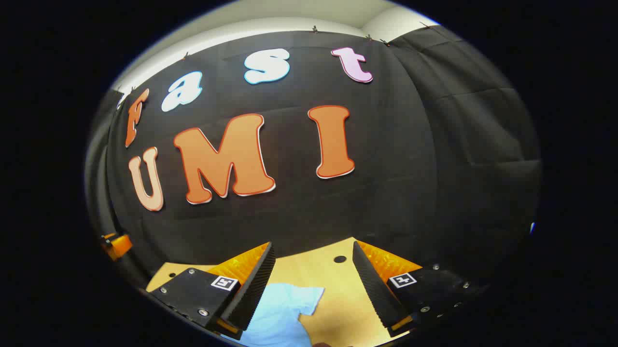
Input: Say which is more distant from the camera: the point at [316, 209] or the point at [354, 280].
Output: the point at [316, 209]
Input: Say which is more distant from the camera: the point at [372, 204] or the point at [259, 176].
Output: the point at [372, 204]
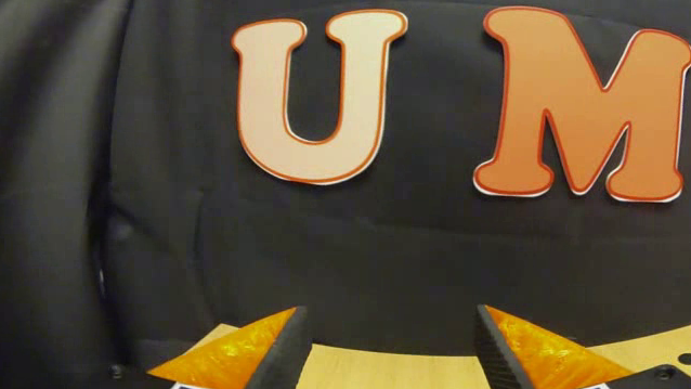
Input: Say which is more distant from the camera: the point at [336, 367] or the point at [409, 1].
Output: the point at [336, 367]
